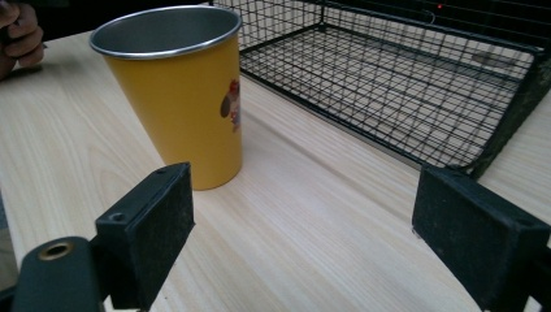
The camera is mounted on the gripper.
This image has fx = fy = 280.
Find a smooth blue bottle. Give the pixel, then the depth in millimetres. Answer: I don't see the smooth blue bottle anywhere in the frame.
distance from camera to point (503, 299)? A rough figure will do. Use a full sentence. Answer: The depth at point (503, 299) is 64 mm.
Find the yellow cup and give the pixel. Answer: (176, 98)
